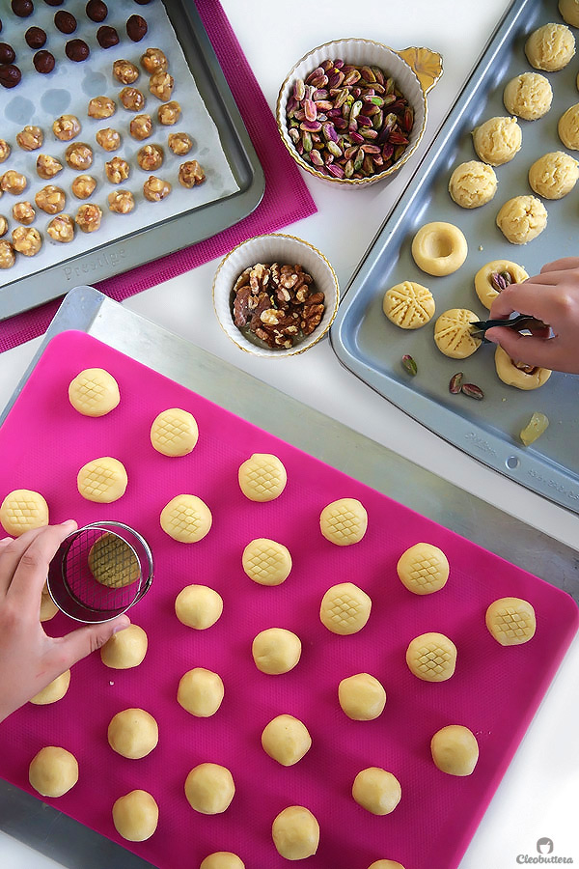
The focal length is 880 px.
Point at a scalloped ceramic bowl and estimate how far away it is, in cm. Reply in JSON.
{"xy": [394, 66], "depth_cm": 67.4}
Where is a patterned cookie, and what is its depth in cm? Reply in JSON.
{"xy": [344, 608], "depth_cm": 63.3}
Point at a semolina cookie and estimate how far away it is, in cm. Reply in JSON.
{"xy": [439, 248], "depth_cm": 68.4}
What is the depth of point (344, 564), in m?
0.658
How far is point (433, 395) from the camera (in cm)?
67.8
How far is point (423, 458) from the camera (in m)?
0.688
